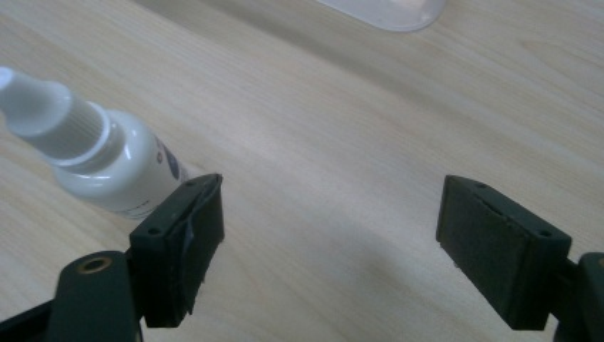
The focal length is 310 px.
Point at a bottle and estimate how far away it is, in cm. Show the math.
Pixel: (100, 160)
Edge pixels: (64, 187), (99, 106)
Size in the image = sqrt((99 - 64)^2 + (187 - 106)^2) = 88 px
Real size ≈ 2.6 cm
Depth = focal length * real size / size in the image = 310 * 2.6 / 88 = 9.2 cm
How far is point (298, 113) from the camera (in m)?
0.16
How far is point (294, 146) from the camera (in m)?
0.15
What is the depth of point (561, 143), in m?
0.15
